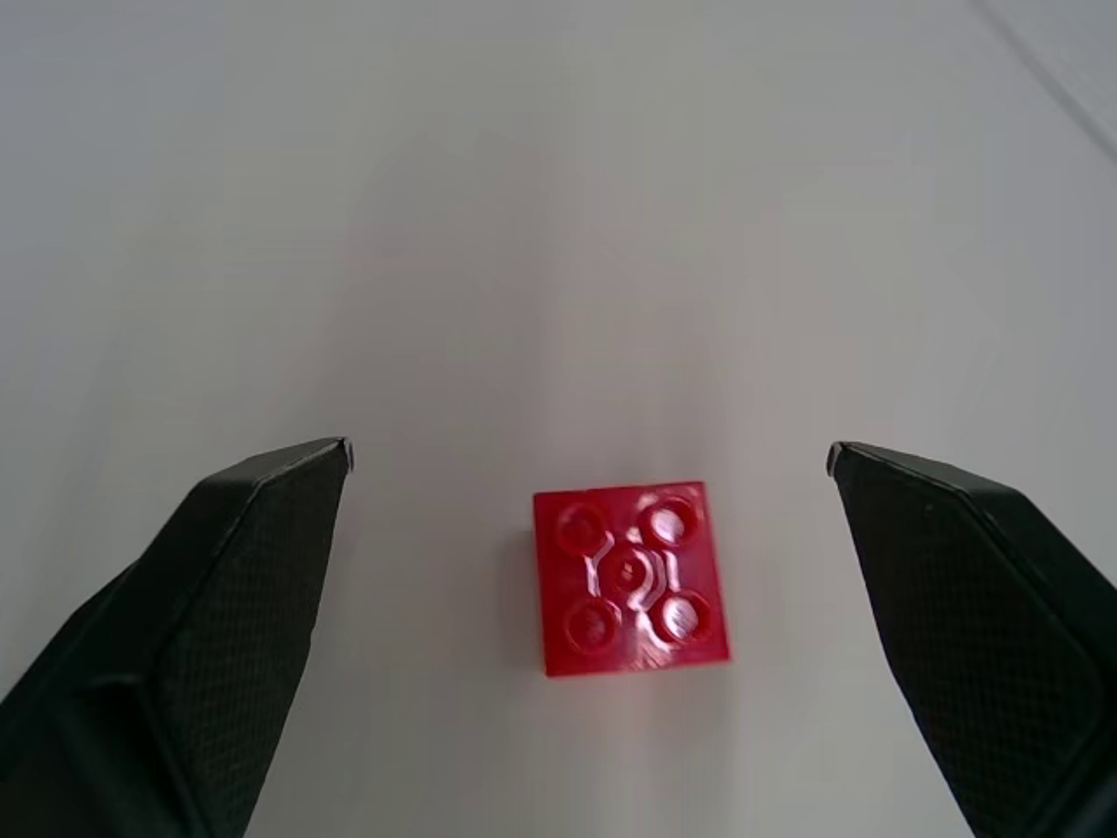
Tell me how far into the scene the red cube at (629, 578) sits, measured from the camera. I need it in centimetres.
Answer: About 11.8 centimetres
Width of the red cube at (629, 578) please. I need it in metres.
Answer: About 0.031 metres
